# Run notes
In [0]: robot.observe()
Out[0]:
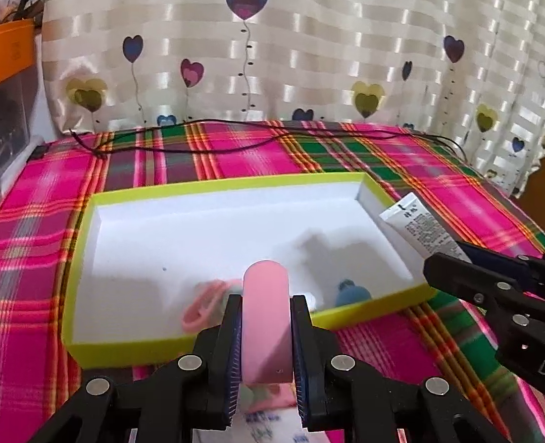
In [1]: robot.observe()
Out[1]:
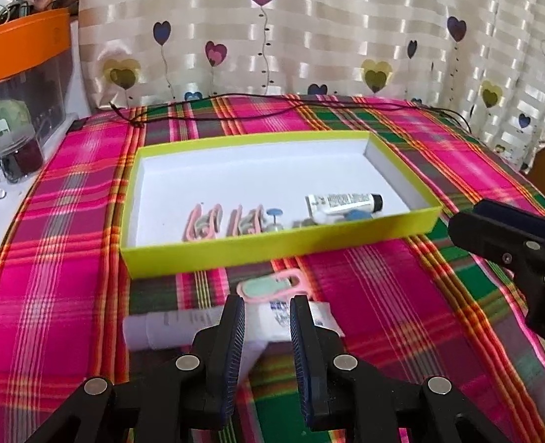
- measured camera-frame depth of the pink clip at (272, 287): 19.9 cm
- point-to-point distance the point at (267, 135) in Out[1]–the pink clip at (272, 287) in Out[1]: 19.6 cm
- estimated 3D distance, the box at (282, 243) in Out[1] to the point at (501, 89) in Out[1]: 84.4 cm
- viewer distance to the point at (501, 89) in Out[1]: 62.3 cm
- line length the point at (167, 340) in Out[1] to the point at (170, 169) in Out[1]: 20.9 cm
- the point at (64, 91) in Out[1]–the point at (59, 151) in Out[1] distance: 17.9 cm
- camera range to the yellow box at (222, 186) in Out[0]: 28.1 cm
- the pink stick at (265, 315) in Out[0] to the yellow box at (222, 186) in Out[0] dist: 18.9 cm
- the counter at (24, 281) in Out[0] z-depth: 19.6 cm
